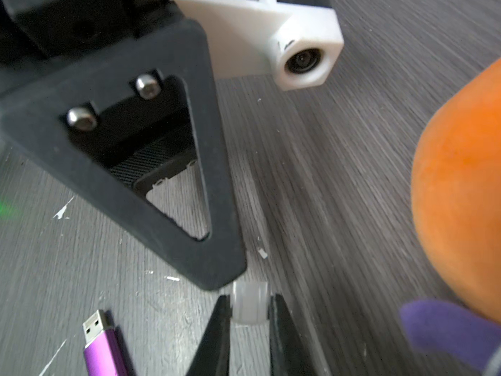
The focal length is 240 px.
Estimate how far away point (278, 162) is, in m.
0.16
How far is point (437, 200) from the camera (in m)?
0.07
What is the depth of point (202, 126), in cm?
7.9
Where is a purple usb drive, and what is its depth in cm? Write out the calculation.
Location: (103, 350)
Opposite edges: (84, 355), (118, 344)
Size in the image = √((118 − 84)² + (355 − 344)²) = 36 px
Real size ≈ 1.9 cm
Depth = focal length × real size ÷ size in the image = 240 × 1.9 ÷ 36 = 12.7 cm
